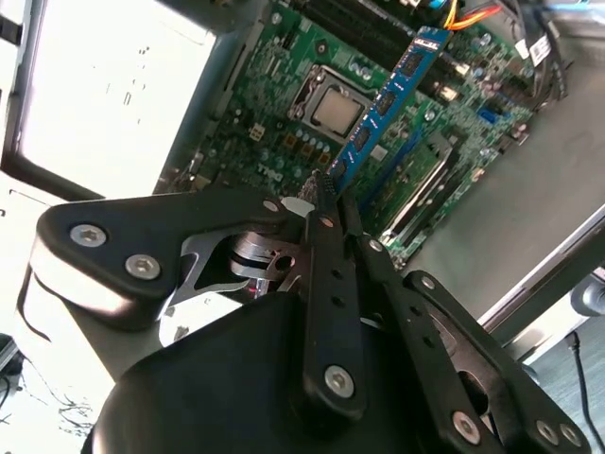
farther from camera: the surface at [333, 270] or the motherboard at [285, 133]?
The motherboard at [285, 133]
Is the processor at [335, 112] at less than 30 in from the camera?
Yes
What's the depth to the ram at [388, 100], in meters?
~0.153 m
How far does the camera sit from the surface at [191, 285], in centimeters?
~9.8 cm
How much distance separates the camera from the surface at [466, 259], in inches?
~13.4 in
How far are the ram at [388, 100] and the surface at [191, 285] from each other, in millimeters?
~108 mm
